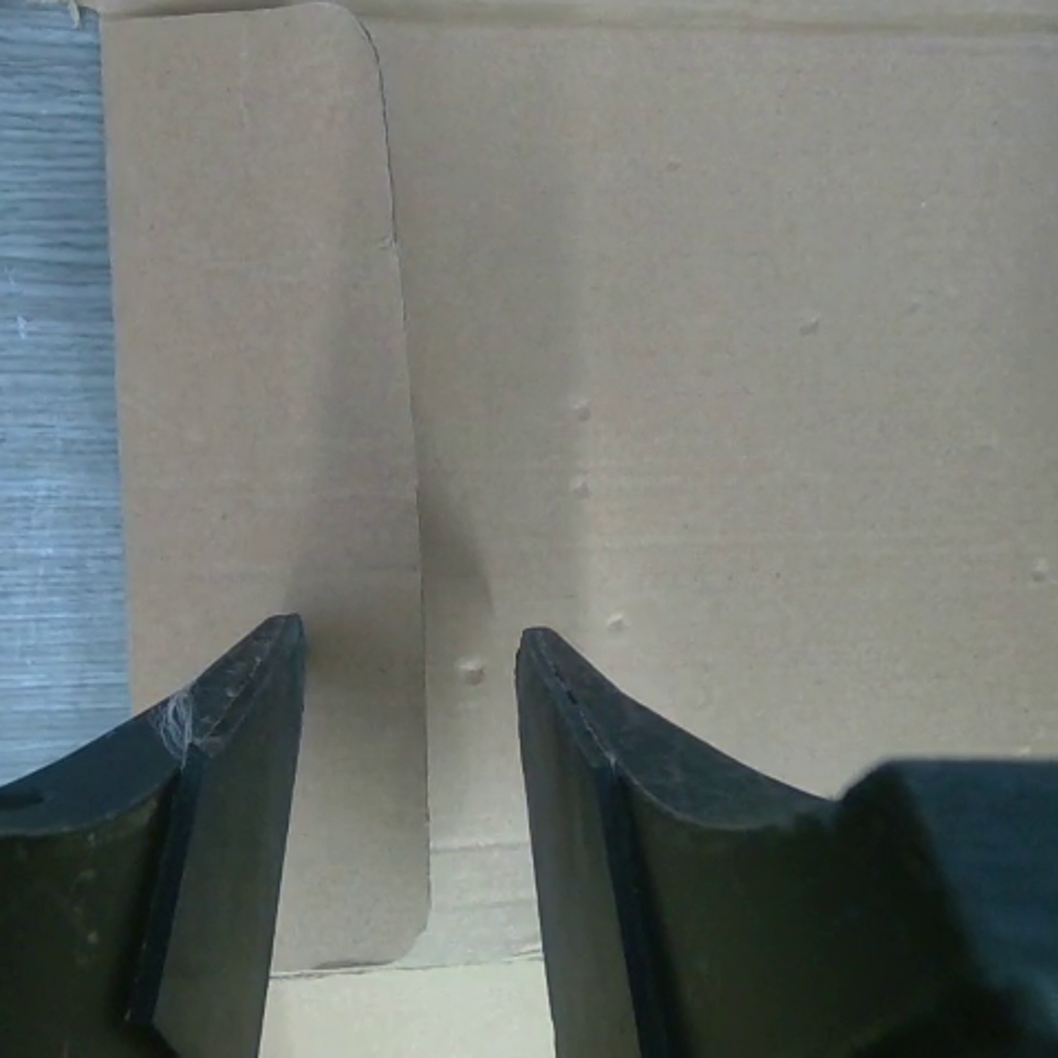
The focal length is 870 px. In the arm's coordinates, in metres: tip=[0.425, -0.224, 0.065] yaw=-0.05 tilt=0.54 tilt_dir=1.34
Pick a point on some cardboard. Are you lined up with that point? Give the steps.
Cardboard: pixel (759, 274)
Where the gripper would land: (394, 594)
Gap right in the image ≈ 0.079 m
Gap up in the image ≈ 0.057 m
Image right, in the arm's axes = (cos(yaw), sin(yaw)) = (cos(-0.05), sin(-0.05)) = (0.999, -0.050)
Image up, in the arm's axes = (-sin(yaw), cos(yaw)) = (0.050, 0.999)
Move = gap right · image right + gap up · image up = 0.079 · (0.999, -0.050) + 0.057 · (0.050, 0.999) = (0.082, 0.053) m
Goal = tip + move = (0.425, -0.224) + (0.082, 0.053) = (0.507, -0.171) m
Distance to move = √(0.082² + 0.053²) = 0.098 m
Lined up (within 0.02 m)? 0.098 ≥ 0.02, so no
